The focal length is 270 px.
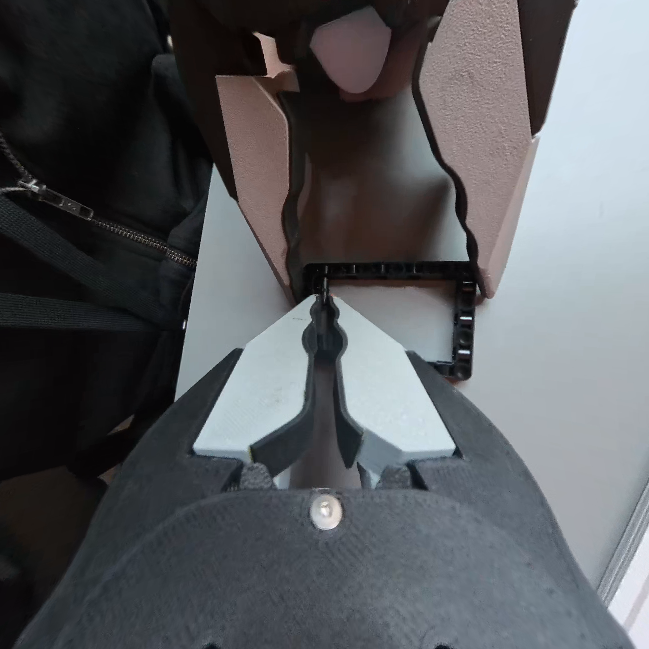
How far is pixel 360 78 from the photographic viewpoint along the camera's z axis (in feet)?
0.344

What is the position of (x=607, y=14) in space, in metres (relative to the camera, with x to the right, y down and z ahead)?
(0.127, -0.139, 0.122)

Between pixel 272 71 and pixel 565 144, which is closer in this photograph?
pixel 272 71

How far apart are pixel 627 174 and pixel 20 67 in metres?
0.283

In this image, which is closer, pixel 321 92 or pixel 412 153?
pixel 412 153

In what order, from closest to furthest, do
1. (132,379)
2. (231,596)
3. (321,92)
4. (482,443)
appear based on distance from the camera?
(231,596) → (482,443) → (321,92) → (132,379)

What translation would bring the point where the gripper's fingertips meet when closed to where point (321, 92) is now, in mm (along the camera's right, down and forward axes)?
(-1, -130, 16)

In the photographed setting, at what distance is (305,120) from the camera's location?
171 millimetres

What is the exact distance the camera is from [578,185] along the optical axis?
4.78 inches

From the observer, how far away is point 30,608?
250mm

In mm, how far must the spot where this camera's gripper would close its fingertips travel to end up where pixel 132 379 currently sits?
175

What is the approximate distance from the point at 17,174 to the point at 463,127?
0.206m

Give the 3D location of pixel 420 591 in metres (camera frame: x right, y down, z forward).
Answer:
(0.014, 0.040, 0.041)

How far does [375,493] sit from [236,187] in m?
0.116

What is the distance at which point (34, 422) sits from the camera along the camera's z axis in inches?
6.74

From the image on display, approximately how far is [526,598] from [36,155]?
0.807ft

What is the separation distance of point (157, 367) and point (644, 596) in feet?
0.950

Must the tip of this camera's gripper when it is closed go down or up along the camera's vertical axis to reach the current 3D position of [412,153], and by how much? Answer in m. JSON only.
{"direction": "up", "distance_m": 0.078}

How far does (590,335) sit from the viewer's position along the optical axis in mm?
116

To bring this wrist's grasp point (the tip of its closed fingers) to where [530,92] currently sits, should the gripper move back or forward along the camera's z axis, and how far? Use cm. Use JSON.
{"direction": "back", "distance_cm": 7.8}

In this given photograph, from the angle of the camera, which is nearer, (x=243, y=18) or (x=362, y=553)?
(x=362, y=553)

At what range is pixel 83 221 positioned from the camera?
0.170 m

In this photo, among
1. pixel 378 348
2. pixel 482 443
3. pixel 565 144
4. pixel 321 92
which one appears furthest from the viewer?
pixel 321 92

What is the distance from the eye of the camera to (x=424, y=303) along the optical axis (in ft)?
0.459

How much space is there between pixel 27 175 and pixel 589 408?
28.8 centimetres

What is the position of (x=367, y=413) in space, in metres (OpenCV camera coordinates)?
(0.012, 0.024, 0.073)

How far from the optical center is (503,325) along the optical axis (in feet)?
0.417
